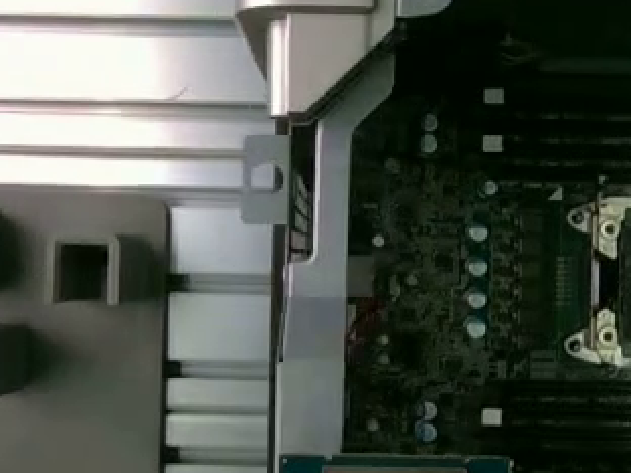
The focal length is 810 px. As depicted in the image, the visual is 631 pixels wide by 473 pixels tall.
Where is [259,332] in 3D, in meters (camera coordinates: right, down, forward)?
(-0.025, 0.044, 0.371)

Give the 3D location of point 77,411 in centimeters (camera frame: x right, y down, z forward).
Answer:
(-10.8, 8.0, 36.8)

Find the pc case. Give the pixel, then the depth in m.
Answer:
(306, 255), 0.219 m

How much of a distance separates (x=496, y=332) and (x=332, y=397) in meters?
0.166

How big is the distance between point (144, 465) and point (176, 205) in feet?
0.394

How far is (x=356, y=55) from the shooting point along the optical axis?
0.206 meters

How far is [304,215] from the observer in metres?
0.221

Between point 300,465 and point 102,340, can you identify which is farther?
point 102,340

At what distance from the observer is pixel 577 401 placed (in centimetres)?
34.6

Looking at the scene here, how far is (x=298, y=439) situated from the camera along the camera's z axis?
0.660 ft

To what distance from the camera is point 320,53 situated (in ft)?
0.678

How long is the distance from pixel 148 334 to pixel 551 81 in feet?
0.699

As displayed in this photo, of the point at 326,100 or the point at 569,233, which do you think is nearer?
the point at 326,100

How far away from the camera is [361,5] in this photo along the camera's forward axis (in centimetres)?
20.3

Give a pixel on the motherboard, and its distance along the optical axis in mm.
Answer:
[449, 255], 351 mm

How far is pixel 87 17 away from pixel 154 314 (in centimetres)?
14.2

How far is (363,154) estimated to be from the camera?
354 millimetres

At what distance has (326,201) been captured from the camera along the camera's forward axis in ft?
0.716
